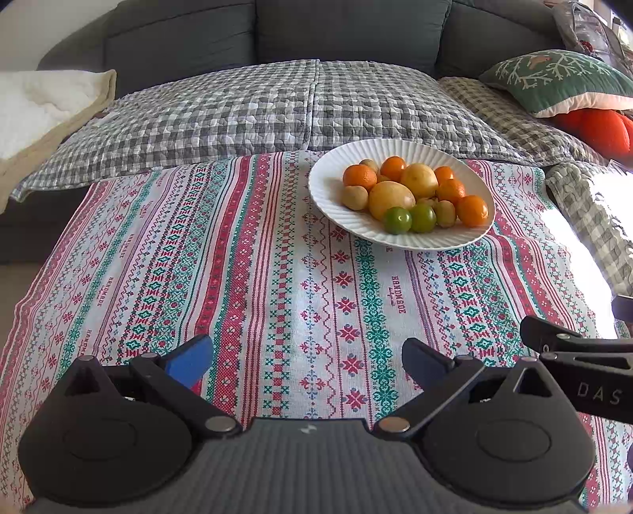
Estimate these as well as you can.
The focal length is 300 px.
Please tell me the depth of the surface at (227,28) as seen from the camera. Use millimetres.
Estimated at 664 millimetres.
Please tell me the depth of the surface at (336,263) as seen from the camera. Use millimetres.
Estimated at 285 millimetres.
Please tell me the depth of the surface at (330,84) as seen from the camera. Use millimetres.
Estimated at 519 millimetres.
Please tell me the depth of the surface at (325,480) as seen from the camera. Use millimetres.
Estimated at 44 millimetres.
